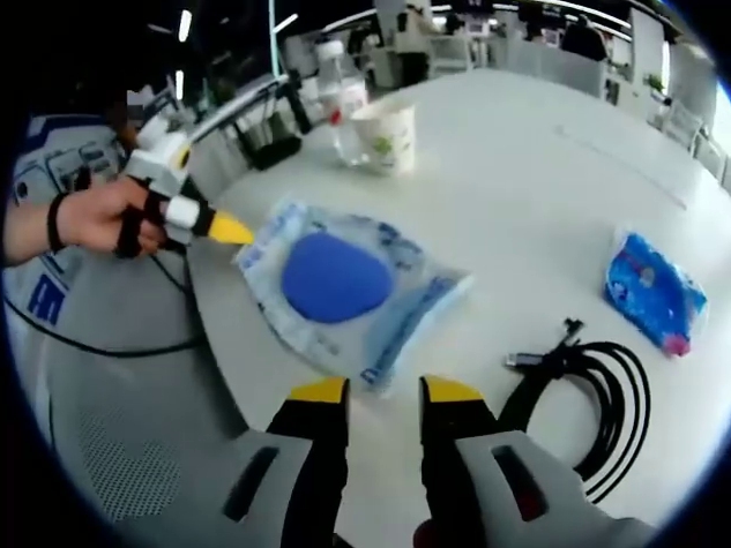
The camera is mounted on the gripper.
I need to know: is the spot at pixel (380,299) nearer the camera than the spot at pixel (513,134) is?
yes

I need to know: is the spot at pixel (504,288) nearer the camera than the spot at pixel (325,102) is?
yes

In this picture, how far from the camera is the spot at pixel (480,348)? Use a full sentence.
In camera coordinates, the spot at pixel (480,348) has a depth of 14.3 cm.

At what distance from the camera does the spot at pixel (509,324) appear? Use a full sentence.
From where the picture was taken, the spot at pixel (509,324) is about 14.5 cm away.

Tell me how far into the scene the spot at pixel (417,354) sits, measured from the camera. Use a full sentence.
The camera is separated from the spot at pixel (417,354) by 15.4 cm.

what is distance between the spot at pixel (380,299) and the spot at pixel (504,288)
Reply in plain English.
Straight-line distance, the spot at pixel (380,299) to the spot at pixel (504,288): 9.3 cm.

